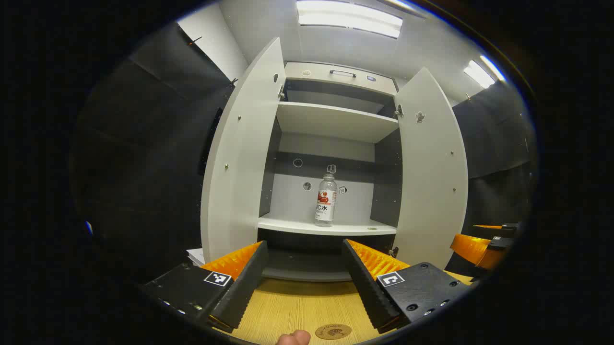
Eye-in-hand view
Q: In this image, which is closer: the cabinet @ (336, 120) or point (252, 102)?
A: point (252, 102)
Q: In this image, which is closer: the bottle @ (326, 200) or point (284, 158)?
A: the bottle @ (326, 200)
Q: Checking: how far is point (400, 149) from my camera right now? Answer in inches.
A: 18.6 inches
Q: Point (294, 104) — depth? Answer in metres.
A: 0.464 metres
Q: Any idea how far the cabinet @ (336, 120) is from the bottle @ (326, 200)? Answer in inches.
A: 13.2 inches
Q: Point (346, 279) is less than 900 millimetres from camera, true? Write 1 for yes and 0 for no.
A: 1
